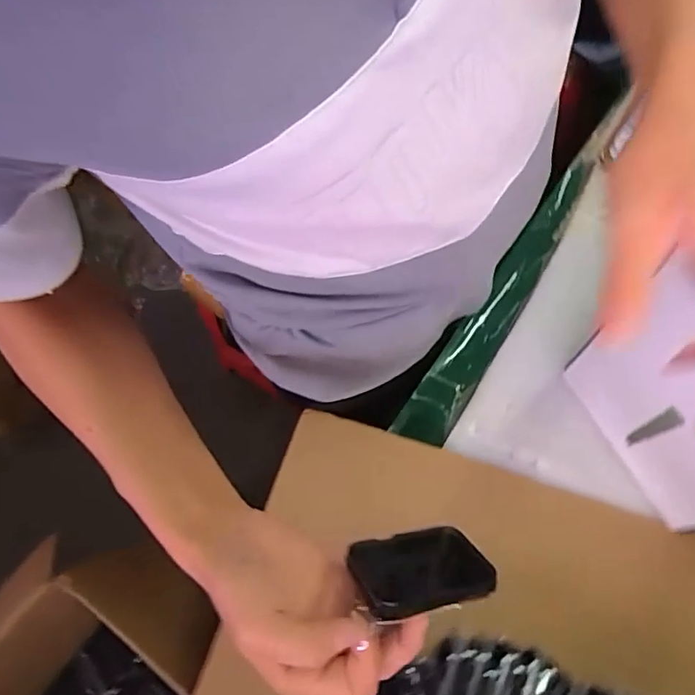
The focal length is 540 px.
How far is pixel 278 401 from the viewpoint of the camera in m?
1.505

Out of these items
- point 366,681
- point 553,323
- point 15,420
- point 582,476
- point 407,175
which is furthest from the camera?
point 15,420

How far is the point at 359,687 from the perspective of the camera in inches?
11.43

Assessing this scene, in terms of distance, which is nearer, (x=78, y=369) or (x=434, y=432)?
(x=78, y=369)

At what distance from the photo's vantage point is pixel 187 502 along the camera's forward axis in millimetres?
336

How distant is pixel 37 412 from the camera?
1.631 metres

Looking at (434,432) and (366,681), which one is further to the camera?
(434,432)

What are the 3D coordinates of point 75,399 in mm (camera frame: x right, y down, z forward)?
(-173, 34, 355)

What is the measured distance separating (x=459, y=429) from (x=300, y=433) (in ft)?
0.599

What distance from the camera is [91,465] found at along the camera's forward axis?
1674 millimetres

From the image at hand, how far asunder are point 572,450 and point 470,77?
47.8cm

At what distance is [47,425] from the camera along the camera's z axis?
1.630 metres

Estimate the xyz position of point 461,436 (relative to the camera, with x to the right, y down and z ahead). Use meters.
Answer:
(0.132, 0.102, 0.610)

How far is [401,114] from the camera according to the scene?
22.7 centimetres

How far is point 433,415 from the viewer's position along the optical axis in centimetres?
63.2

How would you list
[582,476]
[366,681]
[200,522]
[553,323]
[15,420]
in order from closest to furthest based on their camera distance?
[366,681], [200,522], [582,476], [553,323], [15,420]

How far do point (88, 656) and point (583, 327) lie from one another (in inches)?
32.87

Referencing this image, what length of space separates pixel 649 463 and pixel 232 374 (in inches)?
44.29

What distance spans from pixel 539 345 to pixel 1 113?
0.577 meters

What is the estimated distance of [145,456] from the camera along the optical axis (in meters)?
0.351

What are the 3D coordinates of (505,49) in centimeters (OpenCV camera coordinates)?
(6.9, -13.1, 23.8)

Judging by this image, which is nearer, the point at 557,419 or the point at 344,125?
the point at 344,125

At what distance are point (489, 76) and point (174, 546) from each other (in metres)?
0.302
